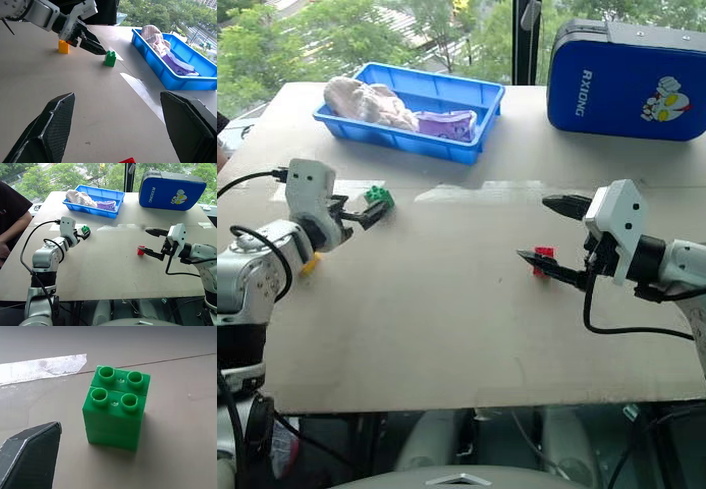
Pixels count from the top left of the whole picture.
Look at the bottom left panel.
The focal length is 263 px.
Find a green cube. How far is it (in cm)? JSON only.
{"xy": [116, 407], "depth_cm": 12.4}
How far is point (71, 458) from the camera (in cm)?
14.5
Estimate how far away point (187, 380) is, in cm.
18.6
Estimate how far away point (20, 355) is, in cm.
19.0
